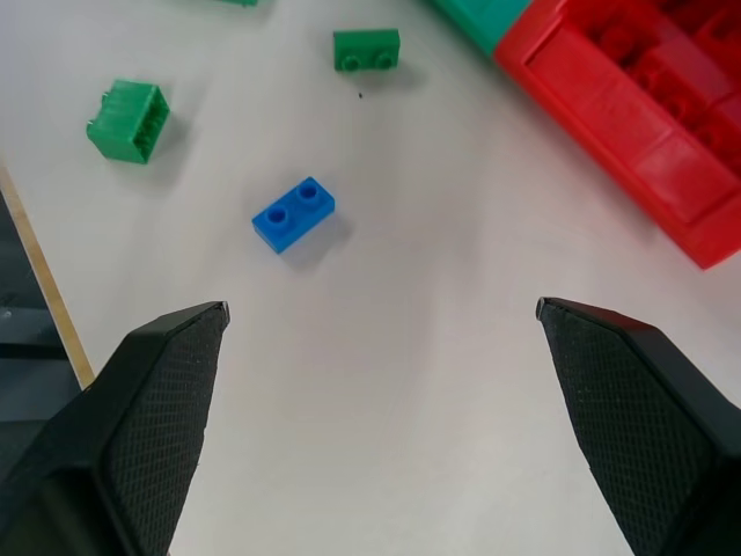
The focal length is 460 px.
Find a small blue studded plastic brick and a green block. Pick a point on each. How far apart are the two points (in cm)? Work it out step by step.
Small blue studded plastic brick: at (286, 220), depth ≈ 18.5 cm
Green block: at (124, 130), depth ≈ 19.0 cm
Offset in the image plane ≈ 8.0 cm
Depth offset = 19.0 − 18.5 = 0.5 cm
Distance = √(offset in the image plane² + depth offset²) = √(8.0² + 0.5²) = 8.0 cm
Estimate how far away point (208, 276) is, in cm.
18.9
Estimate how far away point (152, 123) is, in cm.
20.6
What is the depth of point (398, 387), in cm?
17.4
